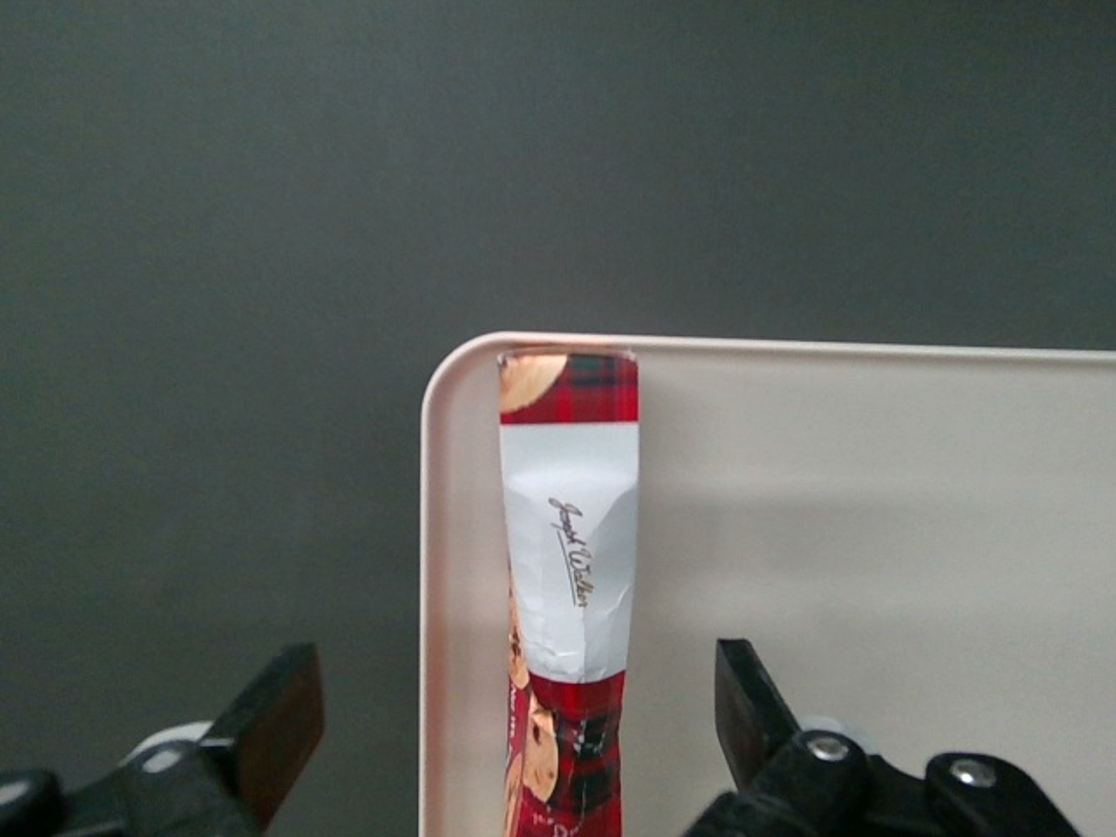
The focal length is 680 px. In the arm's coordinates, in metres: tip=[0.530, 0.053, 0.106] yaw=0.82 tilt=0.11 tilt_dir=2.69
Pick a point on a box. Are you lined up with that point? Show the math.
Box: pixel (572, 522)
Spot straight below the gripper: (524, 600)
Offset right in the picture ≈ 0.014 m
Offset up in the picture ≈ 0.024 m
Picture right, in the arm's axes = (cos(yaw), sin(yaw)) = (cos(0.82), sin(0.82)) = (0.682, 0.731)
Picture up, in the arm's axes = (-sin(yaw), cos(yaw)) = (-0.731, 0.682)
Move = offset right * picture right + offset up * picture up = 0.014 * (0.682, 0.731) + 0.024 * (-0.731, 0.682) = (-0.008, 0.027) m
Target = tip + move = (0.530, 0.053) + (-0.008, 0.027) = (0.522, 0.080) m
Distance to move = sqrt((-0.008)^2 + 0.027^2) = 0.028 m
Lined up (within 0.02 m)? 0.028 >= 0.02, so no
